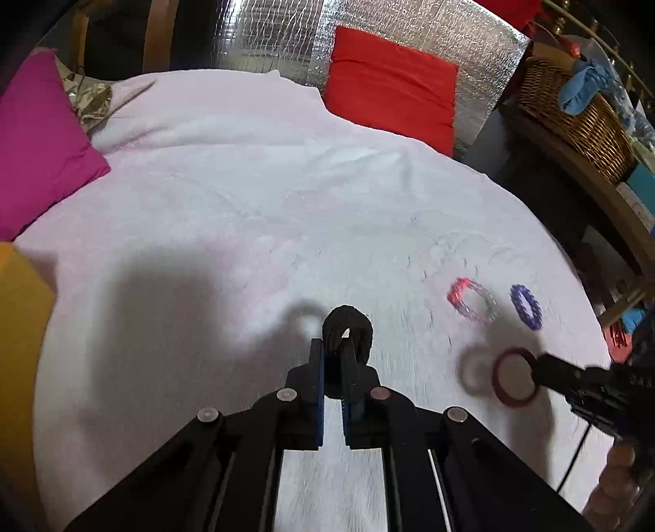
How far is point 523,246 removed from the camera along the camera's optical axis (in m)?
0.328

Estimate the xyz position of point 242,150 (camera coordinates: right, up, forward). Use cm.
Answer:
(-11.0, 17.1, 28.3)

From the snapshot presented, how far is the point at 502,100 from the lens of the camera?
22.97 inches

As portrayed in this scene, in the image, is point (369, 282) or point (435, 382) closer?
point (435, 382)

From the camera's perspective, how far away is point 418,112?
531 mm

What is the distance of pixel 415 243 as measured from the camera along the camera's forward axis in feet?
0.763

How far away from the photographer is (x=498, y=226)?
0.334m

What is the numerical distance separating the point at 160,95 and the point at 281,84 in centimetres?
21.6

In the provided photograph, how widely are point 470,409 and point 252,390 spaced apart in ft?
0.491

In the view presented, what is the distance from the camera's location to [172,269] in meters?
0.154

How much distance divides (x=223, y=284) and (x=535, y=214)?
1.129 meters

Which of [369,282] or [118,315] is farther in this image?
[369,282]

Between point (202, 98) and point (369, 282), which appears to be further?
point (202, 98)

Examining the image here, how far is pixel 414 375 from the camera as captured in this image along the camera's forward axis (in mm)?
153

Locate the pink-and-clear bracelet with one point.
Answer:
(475, 299)

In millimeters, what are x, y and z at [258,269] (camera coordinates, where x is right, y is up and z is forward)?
(-48, 9, 173)

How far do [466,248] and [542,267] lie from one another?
218 mm

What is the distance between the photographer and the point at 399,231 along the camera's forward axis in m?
0.238
